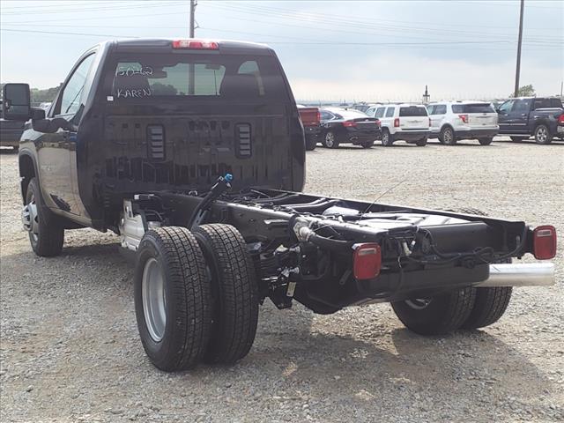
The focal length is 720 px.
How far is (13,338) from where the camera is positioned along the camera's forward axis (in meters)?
5.05

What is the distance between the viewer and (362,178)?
593 inches

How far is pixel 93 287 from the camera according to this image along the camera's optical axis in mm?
6445

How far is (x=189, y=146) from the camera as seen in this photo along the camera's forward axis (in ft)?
20.7

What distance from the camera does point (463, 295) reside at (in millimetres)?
4547

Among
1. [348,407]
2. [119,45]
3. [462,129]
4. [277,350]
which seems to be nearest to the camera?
[348,407]

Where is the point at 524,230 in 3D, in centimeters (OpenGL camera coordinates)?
(131, -10, -391)

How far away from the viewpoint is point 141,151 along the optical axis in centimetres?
616

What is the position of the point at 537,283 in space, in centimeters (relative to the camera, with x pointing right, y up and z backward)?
(138, -39, -391)

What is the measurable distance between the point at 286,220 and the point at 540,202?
320 inches

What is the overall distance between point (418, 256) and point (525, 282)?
0.68 metres

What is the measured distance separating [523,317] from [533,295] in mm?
641

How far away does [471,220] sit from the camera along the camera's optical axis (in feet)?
13.4

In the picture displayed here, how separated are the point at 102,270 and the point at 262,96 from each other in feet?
7.64

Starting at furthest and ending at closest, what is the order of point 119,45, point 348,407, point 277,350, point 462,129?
point 462,129 → point 119,45 → point 277,350 → point 348,407

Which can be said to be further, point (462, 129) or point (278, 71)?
point (462, 129)

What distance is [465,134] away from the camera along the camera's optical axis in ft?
86.3

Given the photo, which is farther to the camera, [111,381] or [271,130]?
[271,130]

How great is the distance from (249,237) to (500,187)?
960cm

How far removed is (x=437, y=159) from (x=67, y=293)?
15.4m

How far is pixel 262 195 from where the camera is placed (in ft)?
19.6

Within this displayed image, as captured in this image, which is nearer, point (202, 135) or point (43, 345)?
point (43, 345)

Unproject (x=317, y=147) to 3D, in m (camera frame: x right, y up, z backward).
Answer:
(1.29, 2.31, -26.11)
